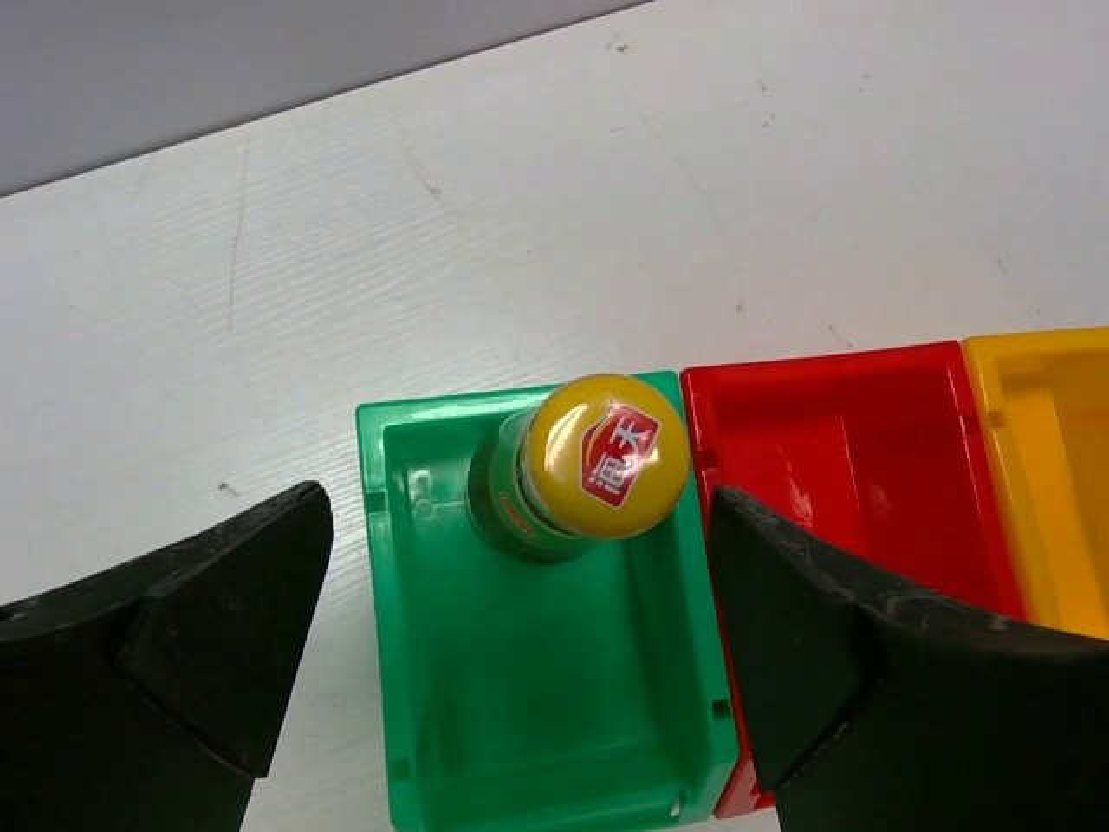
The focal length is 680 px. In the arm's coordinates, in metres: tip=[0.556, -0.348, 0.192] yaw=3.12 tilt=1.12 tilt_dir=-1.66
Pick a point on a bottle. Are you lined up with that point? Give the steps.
Bottle: at (581, 460)
Going straight down, the gripper lands at: (517, 499)
Gap right in the picture: about 0.010 m
Gap up in the picture: about 0.005 m
Picture right, in the arm's axes = (cos(yaw), sin(yaw)) = (cos(3.12), sin(3.12)) = (-1.000, 0.022)
Picture up, in the arm's axes = (-sin(yaw), cos(yaw)) = (-0.022, -1.000)
Move = gap right * picture right + gap up * picture up = 0.010 * (-1.000, 0.022) + 0.005 * (-0.022, -1.000) = (-0.010, -0.005) m
Target = tip + move = (0.556, -0.348) + (-0.010, -0.005) = (0.546, -0.353) m
Length of the move = sqrt((-0.010)^2 + (-0.005)^2) = 0.011 m
Lined up (within 0.02 m)? 0.011 < 0.02, so yes
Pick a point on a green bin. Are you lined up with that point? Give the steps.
Green bin: at (520, 728)
Going straight down, the gripper lands at: (517, 499)
Gap right in the picture: about 0.020 m
Gap up in the picture: about -0.082 m
Picture right, in the arm's axes = (cos(yaw), sin(yaw)) = (cos(3.12), sin(3.12)) = (-1.000, 0.022)
Picture up, in the arm's axes = (-sin(yaw), cos(yaw)) = (-0.022, -1.000)
Move = gap right * picture right + gap up * picture up = 0.020 * (-1.000, 0.022) + (-0.082) * (-0.022, -1.000) = (-0.018, 0.082) m
Target = tip + move = (0.556, -0.348) + (-0.018, 0.082) = (0.538, -0.266) m
Length of the move = sqrt((-0.018)^2 + 0.082^2) = 0.084 m
Lined up (within 0.02 m)? 0.084 >= 0.02, so no
